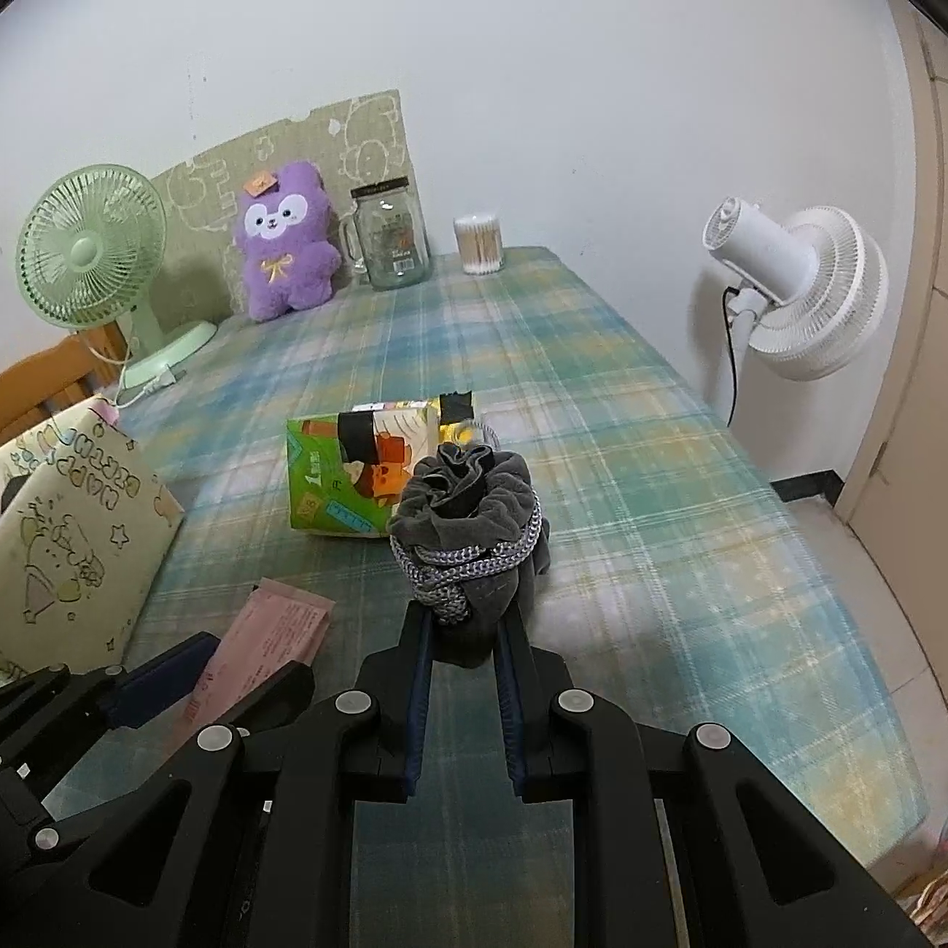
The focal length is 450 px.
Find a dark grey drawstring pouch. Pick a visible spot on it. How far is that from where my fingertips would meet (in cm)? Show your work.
Where the fingertips would meet: at (464, 626), depth ≈ 12.9 cm
Dark grey drawstring pouch: at (470, 531), depth ≈ 10.9 cm
Ahead = object depth - fingertip depth = 10.9 - 12.9 = -2.0 cm
Right of the fingertips ≈ 0.1 cm
Down from the fingertips ≈ -3.0 cm
Straight-line distance = sqrt(ahead^2 + right^2 + down^2) = sqrt((-2.0)^2 + 0.1^2 + (-3.0)^2) = 3.6 cm
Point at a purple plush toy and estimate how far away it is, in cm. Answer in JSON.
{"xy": [280, 232], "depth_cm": 46.9}
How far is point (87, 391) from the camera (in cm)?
63.5
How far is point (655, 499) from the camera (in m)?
0.200
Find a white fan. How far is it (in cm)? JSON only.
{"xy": [827, 327], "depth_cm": 39.2}
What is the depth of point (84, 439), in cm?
16.4
